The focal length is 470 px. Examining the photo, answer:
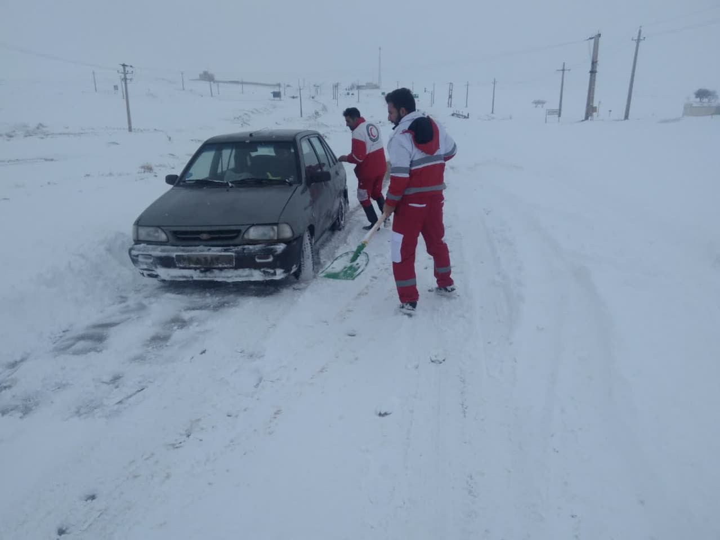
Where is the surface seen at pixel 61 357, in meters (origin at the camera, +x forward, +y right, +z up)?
(3.83, -2.42, -0.71)

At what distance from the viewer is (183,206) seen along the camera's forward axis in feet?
16.4

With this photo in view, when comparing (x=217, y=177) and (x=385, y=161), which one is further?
(x=385, y=161)

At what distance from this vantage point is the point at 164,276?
187 inches

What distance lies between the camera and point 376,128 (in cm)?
684

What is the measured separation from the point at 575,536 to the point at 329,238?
17.6 ft

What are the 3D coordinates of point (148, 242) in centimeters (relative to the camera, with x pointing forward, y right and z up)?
(479, -214, 27)

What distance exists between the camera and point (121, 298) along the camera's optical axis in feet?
16.3

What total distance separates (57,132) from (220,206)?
33.5 m

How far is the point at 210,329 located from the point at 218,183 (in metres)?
2.11

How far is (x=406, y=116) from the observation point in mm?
4332

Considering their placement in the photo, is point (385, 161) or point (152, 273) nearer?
point (152, 273)

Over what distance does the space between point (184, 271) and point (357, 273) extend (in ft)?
5.98

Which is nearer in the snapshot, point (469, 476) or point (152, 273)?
point (469, 476)

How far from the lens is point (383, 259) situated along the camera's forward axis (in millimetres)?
5969

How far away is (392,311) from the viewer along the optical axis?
4.52m

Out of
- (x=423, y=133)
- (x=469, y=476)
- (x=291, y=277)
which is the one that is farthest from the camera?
(x=291, y=277)

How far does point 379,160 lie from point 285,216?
102 inches

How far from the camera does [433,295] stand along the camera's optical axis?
483 centimetres

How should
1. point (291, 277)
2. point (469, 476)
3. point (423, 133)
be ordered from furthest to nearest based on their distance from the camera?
point (291, 277)
point (423, 133)
point (469, 476)

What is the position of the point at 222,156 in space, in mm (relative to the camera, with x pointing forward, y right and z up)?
(5915, -1725, 1423)

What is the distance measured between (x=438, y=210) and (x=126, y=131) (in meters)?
35.2

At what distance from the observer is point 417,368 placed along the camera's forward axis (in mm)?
3537
